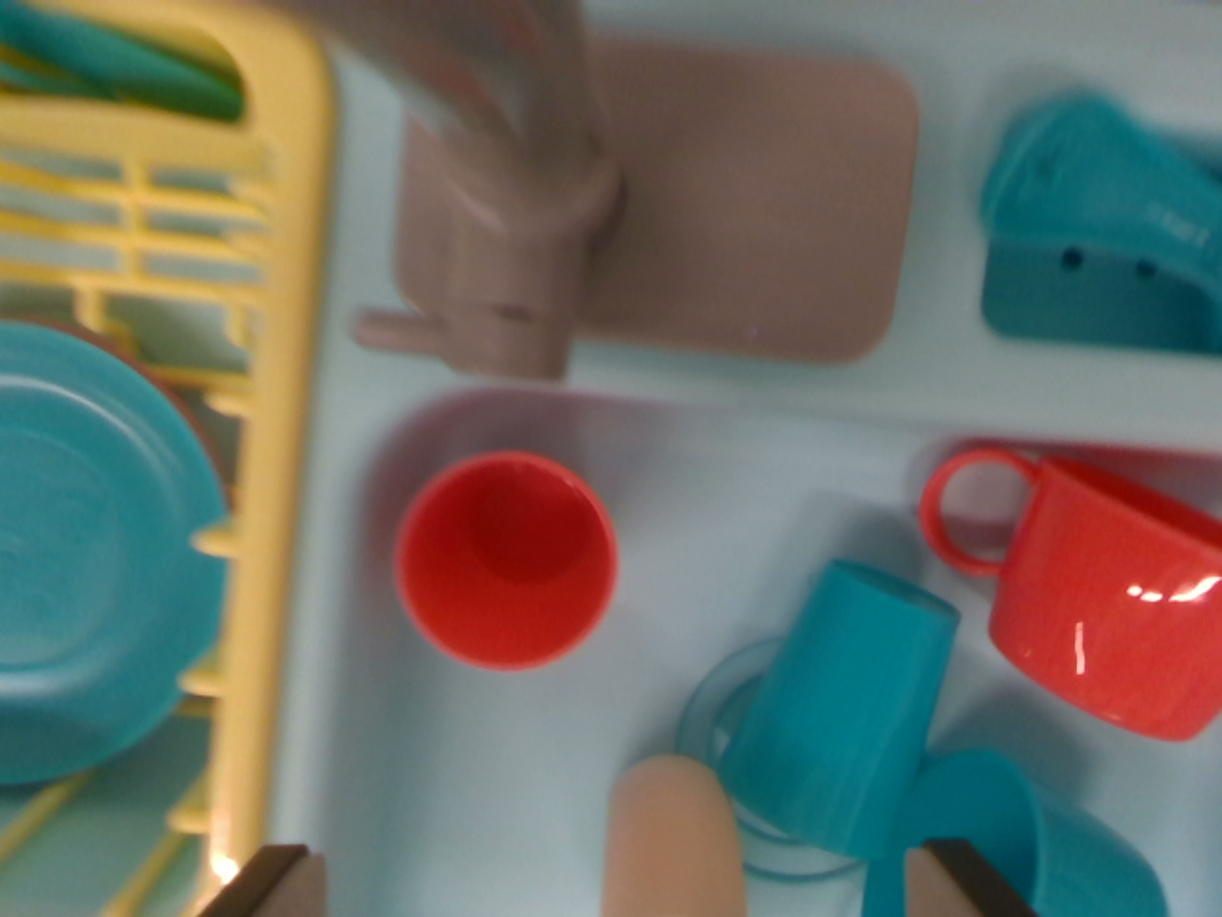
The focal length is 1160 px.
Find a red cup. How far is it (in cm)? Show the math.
Position in the image: (1110, 574)
Opposite edges: (1038, 681), (1123, 481)
Size in pixels = √((1123 - 1038)² + (681 - 481)²) = 217 px
Physical size ≈ 4.6 cm
Depth = focal length × physical size / size in pixels = 1160 × 4.6 / 217 = 24.6 cm
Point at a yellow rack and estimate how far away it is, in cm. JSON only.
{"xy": [264, 161], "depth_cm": 20.3}
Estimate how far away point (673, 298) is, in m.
0.188
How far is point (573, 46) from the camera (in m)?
0.104
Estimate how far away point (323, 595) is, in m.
0.209
